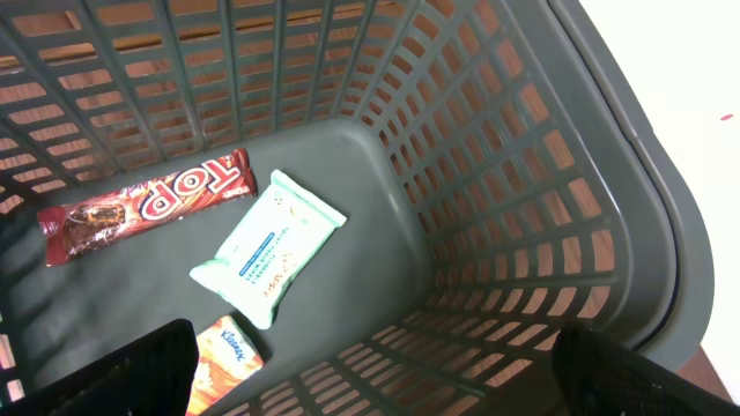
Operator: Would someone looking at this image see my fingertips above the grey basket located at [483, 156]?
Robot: no
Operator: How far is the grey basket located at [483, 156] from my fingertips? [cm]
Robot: approx. 23.7 centimeters
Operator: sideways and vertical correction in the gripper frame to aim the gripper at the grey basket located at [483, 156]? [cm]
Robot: right by 9.0 centimeters; down by 2.3 centimeters
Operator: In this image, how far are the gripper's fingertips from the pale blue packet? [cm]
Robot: approx. 27.6 centimeters
